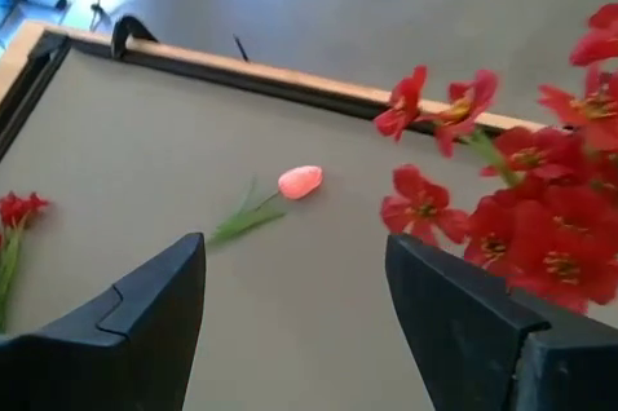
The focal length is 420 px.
Straight-line range from the fingertips to the blossom located at (416,208): 0.077 metres.
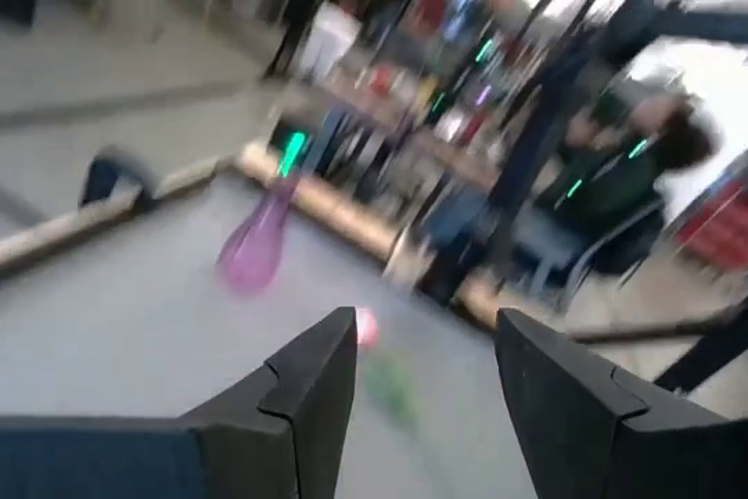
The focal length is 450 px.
Straight-line range from the fingertips to the purple vase: 0.429 metres.
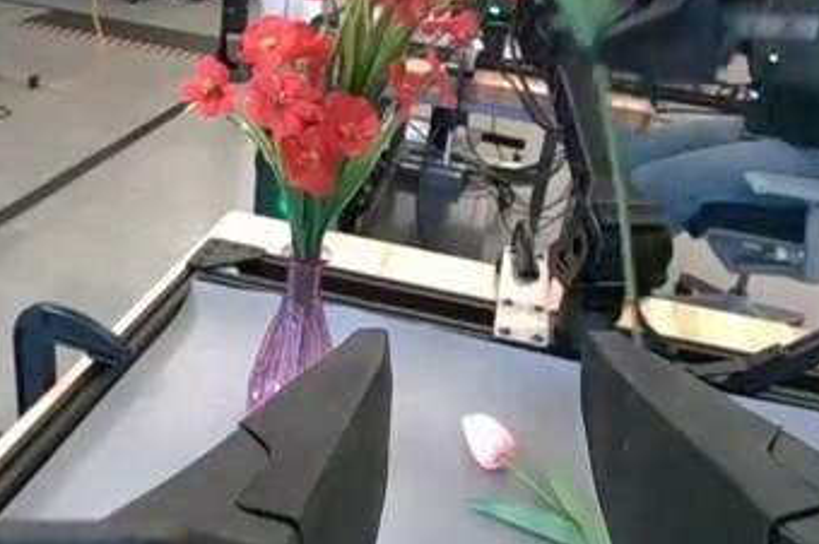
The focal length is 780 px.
Straight-line range from the fingertips to the purple vase: 0.441 metres.
